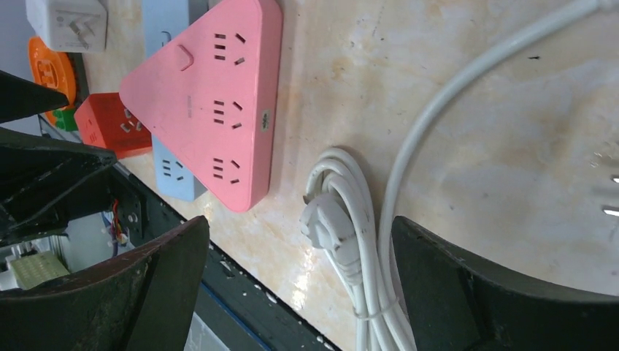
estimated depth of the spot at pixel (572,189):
0.138 meters.
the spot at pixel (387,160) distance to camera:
0.190 meters.
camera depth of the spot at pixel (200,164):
0.236 meters.
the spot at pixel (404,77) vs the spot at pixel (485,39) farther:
The spot at pixel (404,77).
